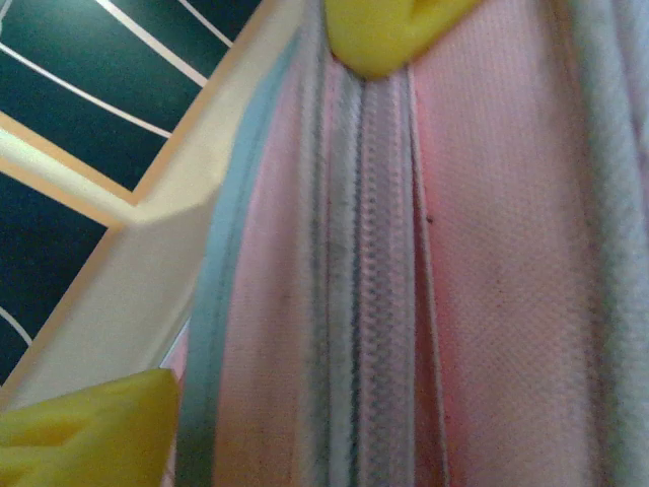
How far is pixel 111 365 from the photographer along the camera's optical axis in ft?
1.44

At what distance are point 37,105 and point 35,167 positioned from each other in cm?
5.4

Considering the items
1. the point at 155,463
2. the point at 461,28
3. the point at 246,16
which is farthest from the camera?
the point at 246,16

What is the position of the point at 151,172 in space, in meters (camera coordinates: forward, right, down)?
(0.422, -0.181, -0.077)

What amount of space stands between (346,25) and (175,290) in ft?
1.47

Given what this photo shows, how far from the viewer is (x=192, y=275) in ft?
1.56

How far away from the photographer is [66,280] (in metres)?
0.39

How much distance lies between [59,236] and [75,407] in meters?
0.37

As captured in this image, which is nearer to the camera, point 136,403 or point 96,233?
point 136,403

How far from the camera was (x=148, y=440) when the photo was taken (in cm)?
8.0

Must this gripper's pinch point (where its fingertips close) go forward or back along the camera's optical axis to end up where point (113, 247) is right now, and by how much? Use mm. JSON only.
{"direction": "forward", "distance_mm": 319}

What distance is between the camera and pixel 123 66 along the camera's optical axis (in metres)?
0.38

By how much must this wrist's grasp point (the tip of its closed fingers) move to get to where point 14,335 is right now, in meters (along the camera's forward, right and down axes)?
(0.280, -0.291, 0.050)

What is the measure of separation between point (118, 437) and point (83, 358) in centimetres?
41.8

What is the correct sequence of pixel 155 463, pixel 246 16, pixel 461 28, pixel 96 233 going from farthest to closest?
pixel 246 16 → pixel 96 233 → pixel 155 463 → pixel 461 28

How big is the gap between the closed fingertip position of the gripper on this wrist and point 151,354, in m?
0.43

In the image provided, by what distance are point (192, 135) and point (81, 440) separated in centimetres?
42.2

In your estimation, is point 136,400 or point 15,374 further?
point 15,374

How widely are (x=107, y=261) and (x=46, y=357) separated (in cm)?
11.0

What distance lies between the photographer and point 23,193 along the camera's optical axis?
1.162ft

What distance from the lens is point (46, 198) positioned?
14.41 inches

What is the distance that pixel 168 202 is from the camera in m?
0.44

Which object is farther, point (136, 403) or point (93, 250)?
point (93, 250)

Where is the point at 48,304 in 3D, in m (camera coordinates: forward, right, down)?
(0.386, -0.267, 0.058)

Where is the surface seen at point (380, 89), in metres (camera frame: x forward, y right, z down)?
(0.069, 0.010, -0.027)

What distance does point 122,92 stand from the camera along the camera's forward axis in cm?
38.8

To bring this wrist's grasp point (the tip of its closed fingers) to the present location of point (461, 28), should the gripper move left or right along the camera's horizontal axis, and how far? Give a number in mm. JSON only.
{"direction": "right", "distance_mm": 21}
